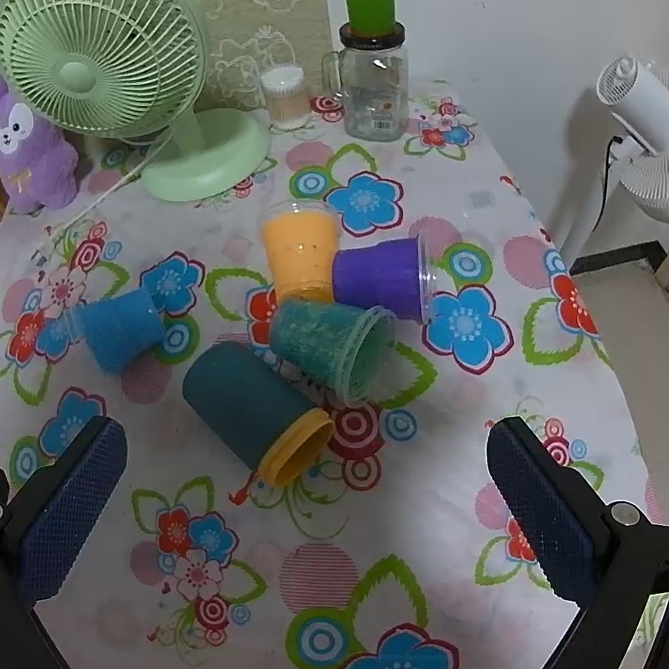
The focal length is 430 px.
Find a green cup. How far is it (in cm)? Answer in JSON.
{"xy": [339, 344], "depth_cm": 29.4}
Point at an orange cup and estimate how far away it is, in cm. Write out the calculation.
Position in the image: (300, 233)
Edges: (265, 251), (337, 251)
Span in pixels = 337 - 265 = 72 px
True span ≈ 6.0 cm
Distance from the camera = focal length · true span / span in pixels = 430 · 6.0 / 72 = 35.8 cm
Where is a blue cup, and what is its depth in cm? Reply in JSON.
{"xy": [117, 328], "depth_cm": 34.4}
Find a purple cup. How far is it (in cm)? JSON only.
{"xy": [389, 274], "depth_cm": 32.2}
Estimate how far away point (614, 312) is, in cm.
105.6
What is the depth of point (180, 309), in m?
0.408
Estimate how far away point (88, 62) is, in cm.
28.5
